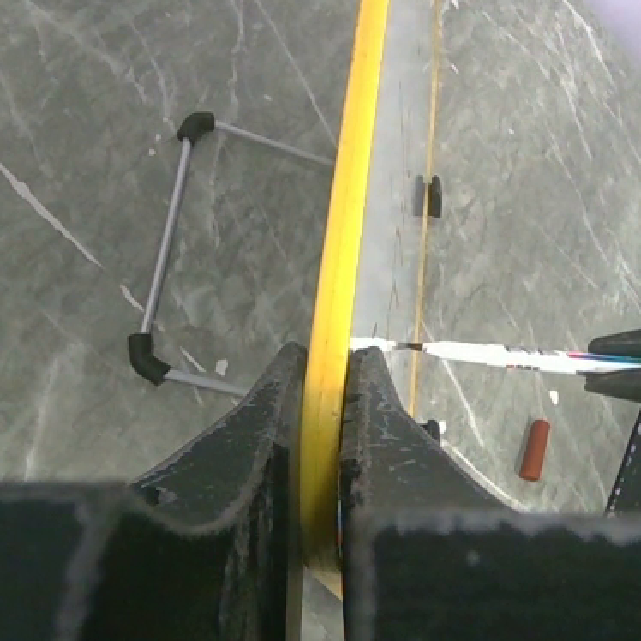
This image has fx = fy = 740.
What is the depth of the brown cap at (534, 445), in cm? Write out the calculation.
True size ≈ 4.1 cm
Endpoints: (527, 481), (541, 419)
Size in pixels = sqrt((541 - 527)^2 + (481 - 419)^2) = 64 px
Depth = focal length * true size / size in pixels = 740 * 4.1 / 64 = 47.4 cm
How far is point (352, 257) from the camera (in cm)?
12.5
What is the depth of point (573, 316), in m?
0.546
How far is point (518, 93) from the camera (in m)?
0.615
